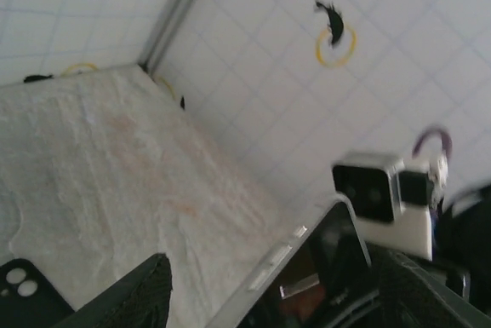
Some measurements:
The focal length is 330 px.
gripper-frame up/down to the black phone case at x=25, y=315 (cm; count up as positive) = -22
the black phone case sideways correction (cm; count right as positive) = -25
TCP approach distance the black phone case (cm) = 15
